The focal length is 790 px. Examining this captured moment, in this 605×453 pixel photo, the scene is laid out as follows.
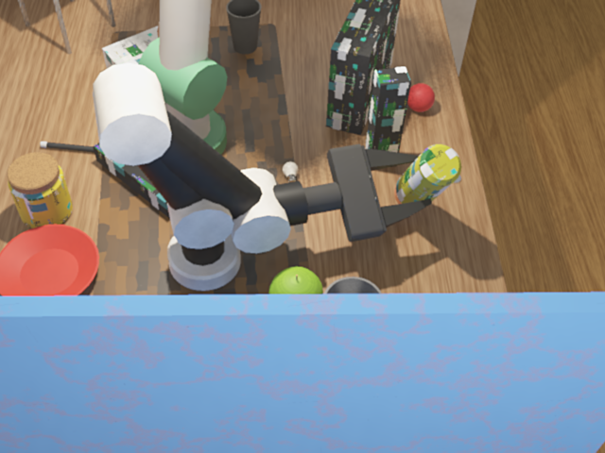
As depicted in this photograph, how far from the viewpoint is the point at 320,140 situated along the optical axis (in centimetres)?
137.4

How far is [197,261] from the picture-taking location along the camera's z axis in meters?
1.15

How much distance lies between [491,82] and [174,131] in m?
1.93

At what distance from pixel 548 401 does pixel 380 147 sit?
1.969 feet

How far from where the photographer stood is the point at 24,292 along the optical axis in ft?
3.78

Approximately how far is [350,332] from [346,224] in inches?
18.81

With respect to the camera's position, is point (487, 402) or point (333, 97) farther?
point (333, 97)

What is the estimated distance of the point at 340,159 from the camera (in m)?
1.16

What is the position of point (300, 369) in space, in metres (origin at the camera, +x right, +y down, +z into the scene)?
(-0.002, 0.132, 0.726)

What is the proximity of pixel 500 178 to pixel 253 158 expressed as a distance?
4.139 ft

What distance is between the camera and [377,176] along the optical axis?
1325 millimetres

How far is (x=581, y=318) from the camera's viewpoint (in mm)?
669

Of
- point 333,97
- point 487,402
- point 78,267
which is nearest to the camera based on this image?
point 487,402

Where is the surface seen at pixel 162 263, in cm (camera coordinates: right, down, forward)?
(-21.4, 5.7, 119.8)

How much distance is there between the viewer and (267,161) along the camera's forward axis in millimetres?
1336

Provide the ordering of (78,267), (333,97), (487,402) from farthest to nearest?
(333,97) > (78,267) > (487,402)

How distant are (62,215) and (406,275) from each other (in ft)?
1.77

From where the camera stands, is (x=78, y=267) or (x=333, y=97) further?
(x=333, y=97)

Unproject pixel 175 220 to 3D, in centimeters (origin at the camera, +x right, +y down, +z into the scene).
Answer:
(-17.0, -0.8, 105.2)

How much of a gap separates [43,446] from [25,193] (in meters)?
0.45

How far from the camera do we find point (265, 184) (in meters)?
1.11

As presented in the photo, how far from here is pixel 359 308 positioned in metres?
0.66
